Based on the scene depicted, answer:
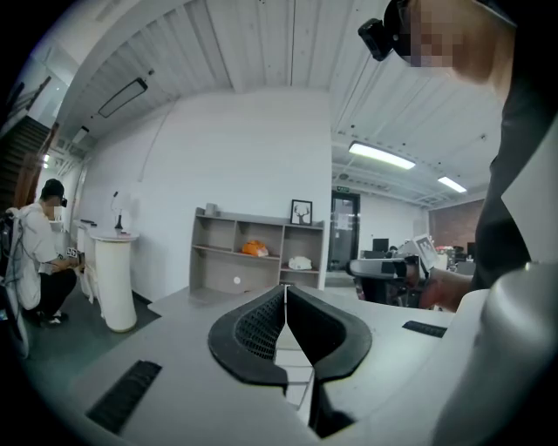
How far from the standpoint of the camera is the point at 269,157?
1.009 m

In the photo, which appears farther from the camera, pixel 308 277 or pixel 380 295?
pixel 308 277

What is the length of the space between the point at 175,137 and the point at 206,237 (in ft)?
3.954

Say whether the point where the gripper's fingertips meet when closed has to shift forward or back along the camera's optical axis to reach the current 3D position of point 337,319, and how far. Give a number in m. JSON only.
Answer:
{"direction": "back", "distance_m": 0.055}

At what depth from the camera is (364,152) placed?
155.0 centimetres

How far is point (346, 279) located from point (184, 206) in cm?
373.0

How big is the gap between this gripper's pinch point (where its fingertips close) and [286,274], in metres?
0.852

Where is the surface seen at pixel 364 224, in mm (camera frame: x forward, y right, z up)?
(3273, 2228, -50)

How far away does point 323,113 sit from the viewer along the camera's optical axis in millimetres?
1074

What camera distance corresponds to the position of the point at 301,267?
78.4 cm

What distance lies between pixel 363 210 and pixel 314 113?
304.3 cm

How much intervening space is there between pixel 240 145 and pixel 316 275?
3.941 feet

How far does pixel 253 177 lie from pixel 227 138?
0.503 meters

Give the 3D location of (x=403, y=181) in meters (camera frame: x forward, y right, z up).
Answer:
(2.550, 3.036, 1.030)

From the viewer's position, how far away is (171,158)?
1022 mm

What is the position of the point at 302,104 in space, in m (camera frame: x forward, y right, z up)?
(1.087, 0.203, 1.216)

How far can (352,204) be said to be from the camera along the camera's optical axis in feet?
11.060

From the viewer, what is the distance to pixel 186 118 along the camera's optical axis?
1090mm

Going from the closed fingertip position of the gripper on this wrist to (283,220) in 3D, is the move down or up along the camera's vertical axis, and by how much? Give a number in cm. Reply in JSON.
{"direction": "up", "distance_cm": 6.5}

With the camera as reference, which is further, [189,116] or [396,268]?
[189,116]

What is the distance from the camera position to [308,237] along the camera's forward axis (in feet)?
3.066

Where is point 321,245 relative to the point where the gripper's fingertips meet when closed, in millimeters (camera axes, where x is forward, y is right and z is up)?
(709, 241, -93)

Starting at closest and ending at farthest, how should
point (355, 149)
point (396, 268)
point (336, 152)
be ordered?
point (396, 268) → point (355, 149) → point (336, 152)

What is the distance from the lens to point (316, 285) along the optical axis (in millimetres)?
815

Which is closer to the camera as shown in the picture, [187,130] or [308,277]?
[308,277]

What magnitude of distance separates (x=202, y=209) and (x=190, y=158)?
0.596 meters

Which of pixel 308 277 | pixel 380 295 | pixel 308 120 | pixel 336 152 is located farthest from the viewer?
pixel 336 152
